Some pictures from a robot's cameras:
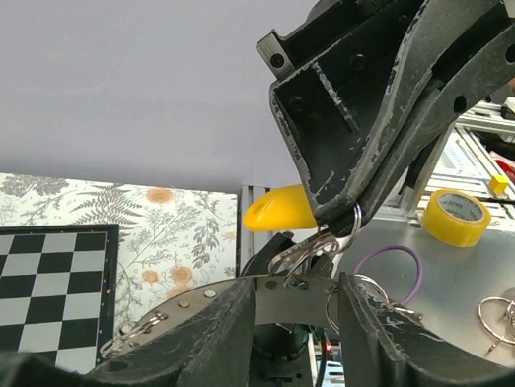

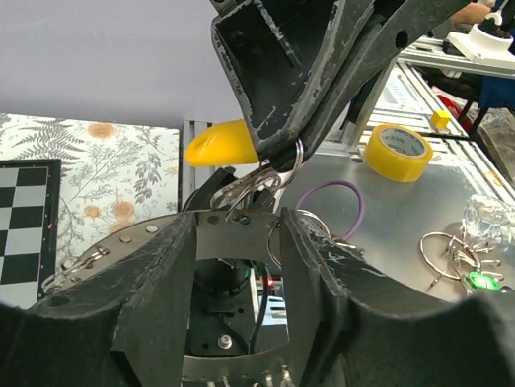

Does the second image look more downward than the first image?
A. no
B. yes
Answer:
B.
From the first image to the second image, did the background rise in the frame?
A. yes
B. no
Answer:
A.
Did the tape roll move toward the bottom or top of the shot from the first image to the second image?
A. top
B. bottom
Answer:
A.
